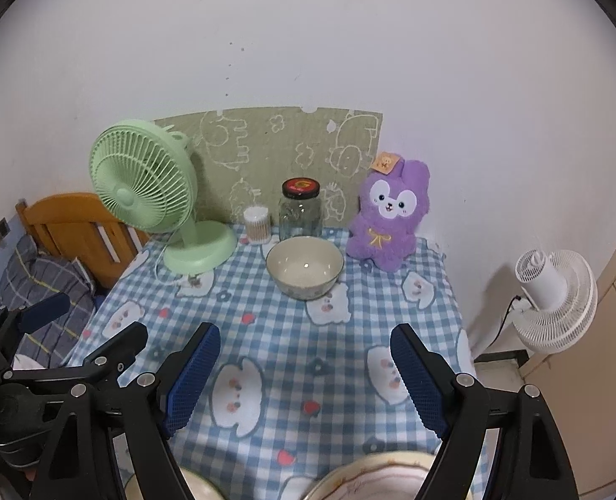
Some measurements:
Q1. is the spot at pixel <198, 461> further away than 4 inches from cam
A1. yes

Q2. Less than 20 inches between the lens and the spot at pixel <101, 278>?
A2. no

Q3. If I'm looking through this camera, how far away is the spot at pixel <302, 296>? (in inches) Say it as you would aloud.
A3. sixteen inches

